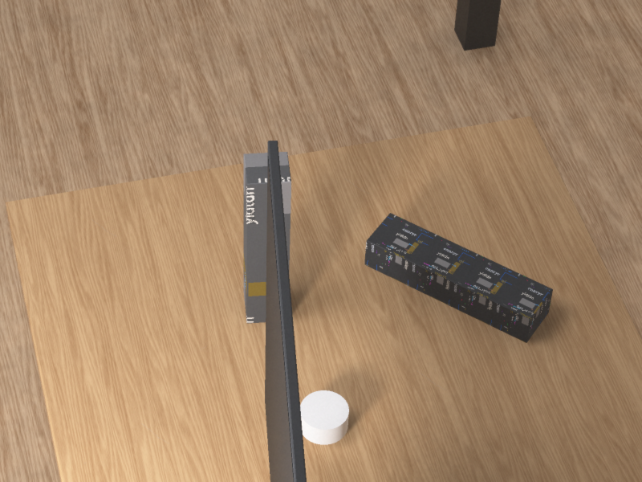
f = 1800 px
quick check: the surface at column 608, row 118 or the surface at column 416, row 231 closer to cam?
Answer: surface at column 416, row 231
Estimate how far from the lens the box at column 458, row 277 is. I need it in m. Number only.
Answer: 1.87
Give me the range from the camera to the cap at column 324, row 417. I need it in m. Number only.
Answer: 1.76
